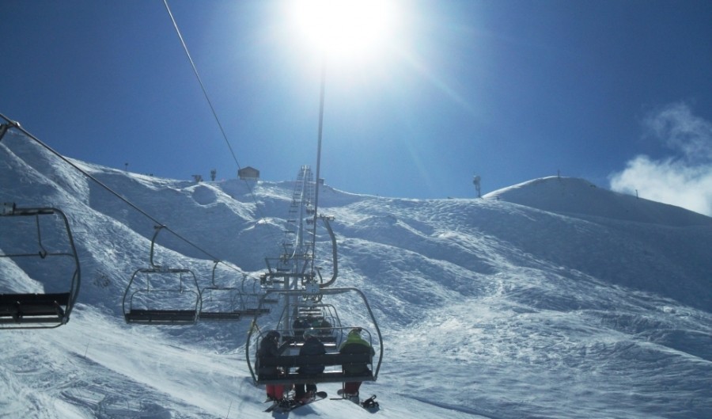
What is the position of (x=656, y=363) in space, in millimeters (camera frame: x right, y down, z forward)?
(17491, 8941, 28734)

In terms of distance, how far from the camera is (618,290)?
4697 cm

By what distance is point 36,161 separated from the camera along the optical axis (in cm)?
5166

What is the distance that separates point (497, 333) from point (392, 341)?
24.1ft

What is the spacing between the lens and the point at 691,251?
199 ft

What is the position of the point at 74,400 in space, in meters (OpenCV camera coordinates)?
(-9.30, 6.31, 16.31)

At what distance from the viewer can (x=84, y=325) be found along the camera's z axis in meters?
28.2

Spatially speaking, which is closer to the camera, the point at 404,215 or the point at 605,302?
the point at 605,302

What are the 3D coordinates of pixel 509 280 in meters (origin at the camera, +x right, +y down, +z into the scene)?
(13.85, 6.41, 44.41)

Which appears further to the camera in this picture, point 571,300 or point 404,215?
point 404,215

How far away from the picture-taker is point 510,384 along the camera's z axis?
2680cm

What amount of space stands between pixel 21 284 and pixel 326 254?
24065 mm

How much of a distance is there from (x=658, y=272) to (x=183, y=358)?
161 ft

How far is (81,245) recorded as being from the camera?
38.1 meters

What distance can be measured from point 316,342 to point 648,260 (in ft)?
191

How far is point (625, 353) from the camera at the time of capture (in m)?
30.2

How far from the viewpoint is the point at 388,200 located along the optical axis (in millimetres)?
71250

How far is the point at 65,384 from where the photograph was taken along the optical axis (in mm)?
17422

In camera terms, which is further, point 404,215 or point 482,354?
point 404,215

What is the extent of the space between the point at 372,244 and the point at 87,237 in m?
25.5

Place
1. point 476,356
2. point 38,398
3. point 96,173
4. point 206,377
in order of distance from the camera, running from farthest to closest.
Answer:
1. point 96,173
2. point 476,356
3. point 206,377
4. point 38,398

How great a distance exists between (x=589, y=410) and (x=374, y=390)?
10359mm

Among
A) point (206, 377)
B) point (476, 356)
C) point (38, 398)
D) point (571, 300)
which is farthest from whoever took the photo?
point (571, 300)
